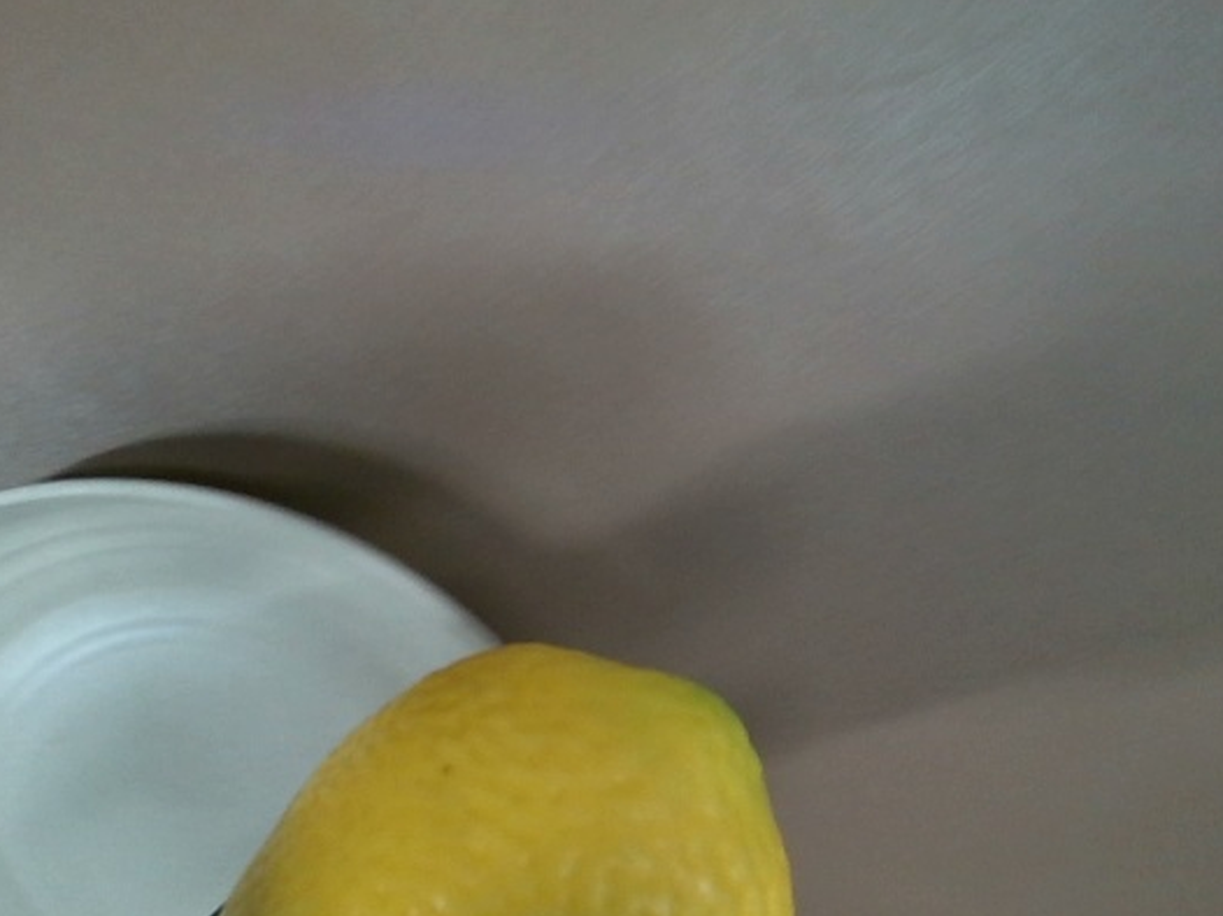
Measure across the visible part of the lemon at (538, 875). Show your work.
Physical size ≈ 6.5 cm
Edge pixels: (245, 875), (789, 875)
Size in the image = 789 − 245 = 544 px
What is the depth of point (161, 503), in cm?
17.0
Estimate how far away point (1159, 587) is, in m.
0.185
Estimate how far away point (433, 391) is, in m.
0.182
